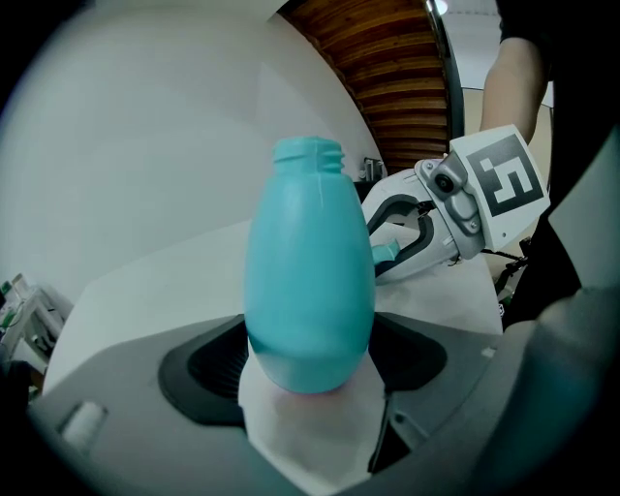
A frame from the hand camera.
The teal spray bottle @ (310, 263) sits 5.4 cm from the camera.
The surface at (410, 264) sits 12.2 cm from the camera.
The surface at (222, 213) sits 96.5 cm from the camera.
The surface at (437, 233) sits 10.9 cm from the camera.
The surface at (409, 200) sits 12.9 cm from the camera.
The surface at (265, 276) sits 5.8 cm from the camera.
